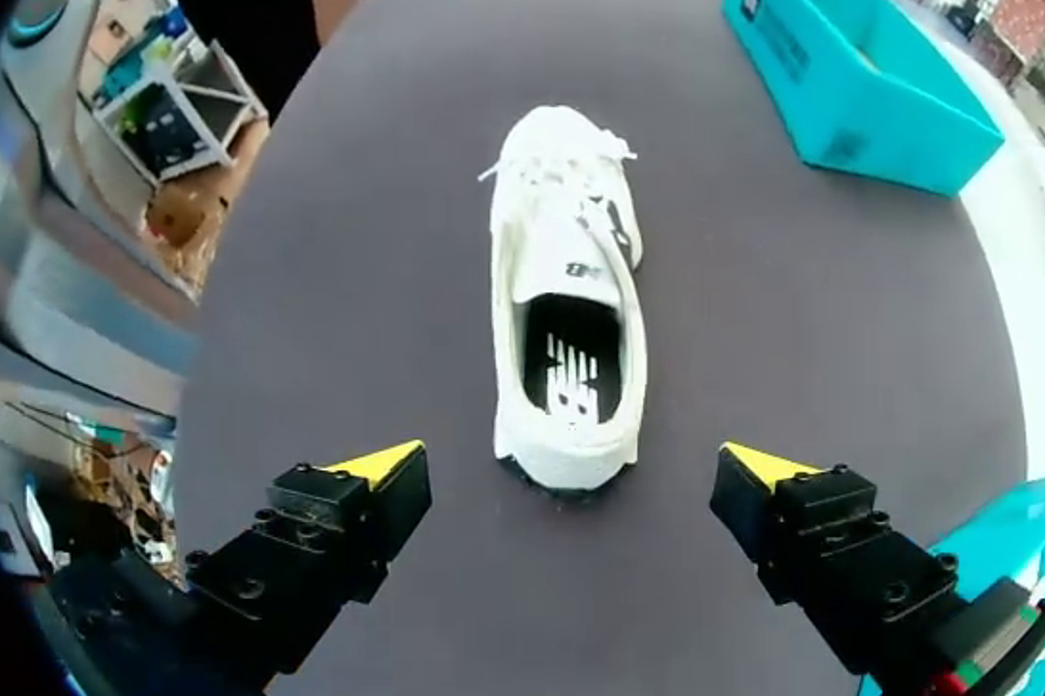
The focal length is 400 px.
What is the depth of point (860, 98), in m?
0.268
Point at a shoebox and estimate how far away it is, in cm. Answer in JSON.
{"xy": [871, 100], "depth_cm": 26.5}
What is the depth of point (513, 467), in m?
0.250
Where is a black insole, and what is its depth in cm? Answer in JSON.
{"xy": [573, 335], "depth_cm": 24.9}
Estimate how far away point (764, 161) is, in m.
0.363
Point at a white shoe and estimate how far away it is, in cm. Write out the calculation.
Location: (565, 230)
Endpoints: (492, 302), (635, 296)
Apparent span = √((635 - 492)² + (302 - 296)²) = 143 px
Physical span ≈ 7.3 cm
Depth = focal length × physical span / apparent span = 400 × 7.3 / 143 = 20.4 cm
